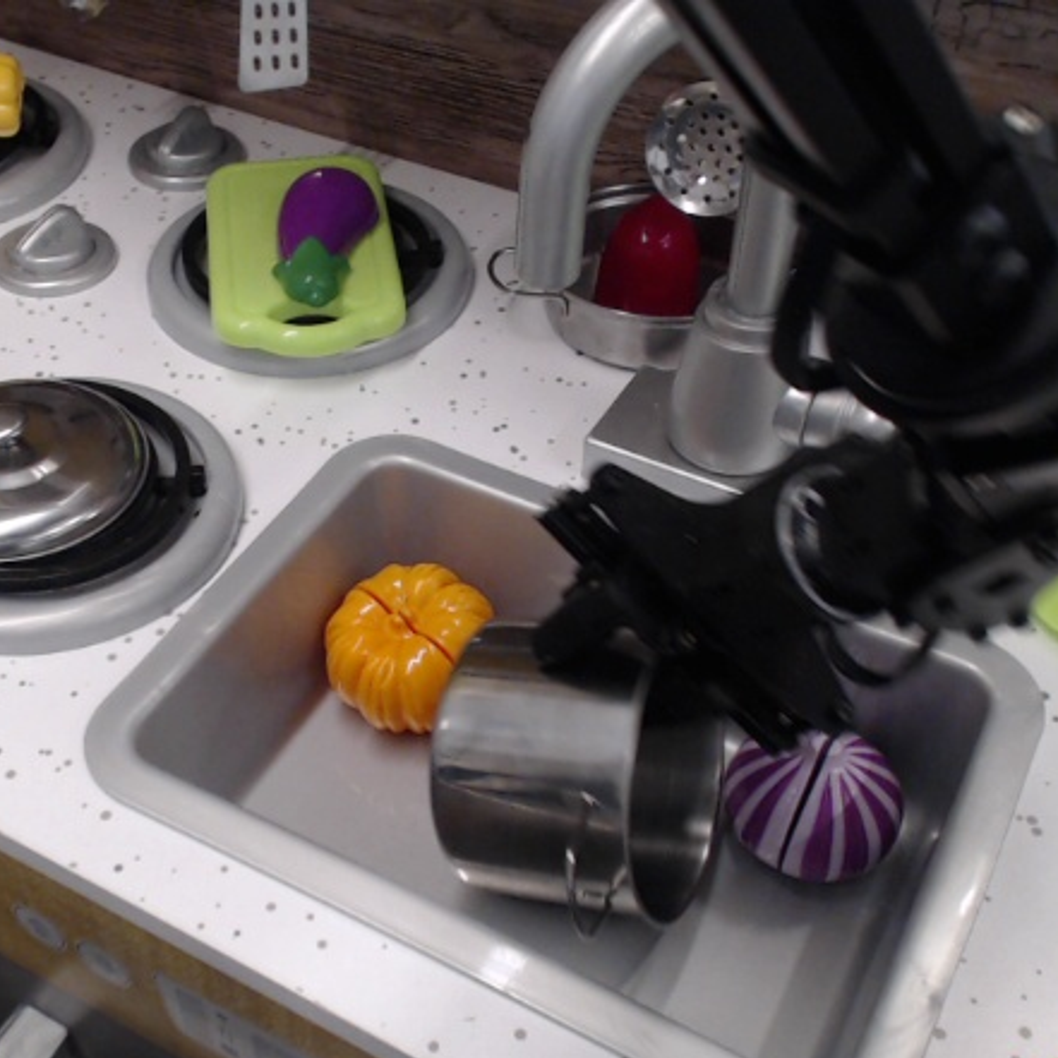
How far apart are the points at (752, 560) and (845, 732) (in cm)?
6.9
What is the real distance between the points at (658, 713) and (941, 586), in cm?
11.7
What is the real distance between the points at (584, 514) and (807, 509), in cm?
6.7
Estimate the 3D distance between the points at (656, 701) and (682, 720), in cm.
1.0
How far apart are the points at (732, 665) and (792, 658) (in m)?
0.018
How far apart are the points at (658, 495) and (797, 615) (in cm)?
5.2
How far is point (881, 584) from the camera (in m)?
0.342
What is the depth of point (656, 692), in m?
0.430
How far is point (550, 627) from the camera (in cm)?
42.3
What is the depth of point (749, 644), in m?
0.384
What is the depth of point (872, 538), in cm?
33.4
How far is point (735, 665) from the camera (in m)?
0.408
